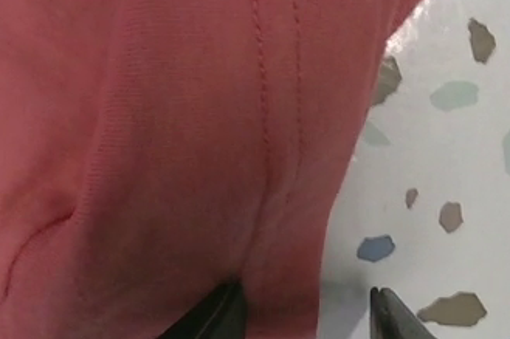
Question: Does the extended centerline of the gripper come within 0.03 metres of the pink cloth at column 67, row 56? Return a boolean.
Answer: false

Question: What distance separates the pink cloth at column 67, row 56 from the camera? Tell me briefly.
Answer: 0.123 metres or so.

